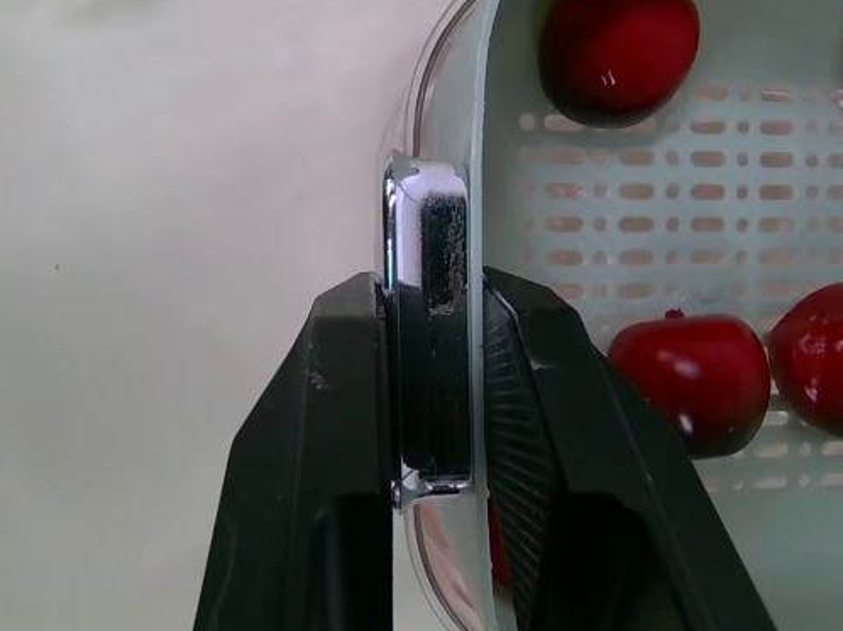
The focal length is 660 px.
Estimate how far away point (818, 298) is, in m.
0.140
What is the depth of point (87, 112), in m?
0.185
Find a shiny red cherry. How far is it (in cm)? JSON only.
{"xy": [698, 367], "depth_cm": 12.8}
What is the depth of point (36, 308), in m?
0.184
